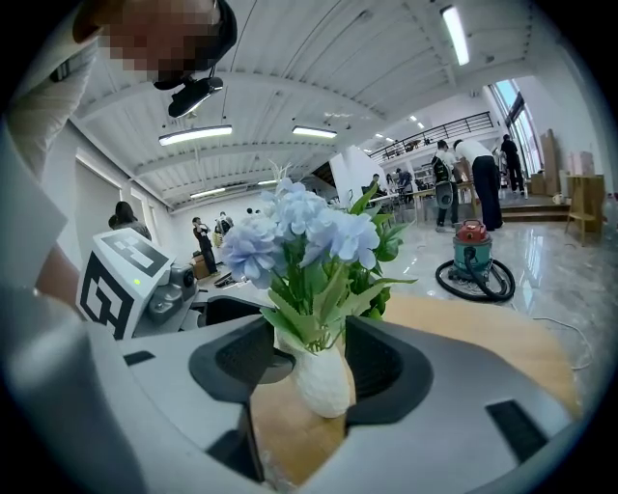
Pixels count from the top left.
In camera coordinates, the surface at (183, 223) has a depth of 430 centimeters.
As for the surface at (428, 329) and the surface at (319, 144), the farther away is the surface at (319, 144).
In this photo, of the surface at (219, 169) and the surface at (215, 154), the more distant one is the surface at (219, 169).
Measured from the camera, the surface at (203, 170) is 328 centimeters away.
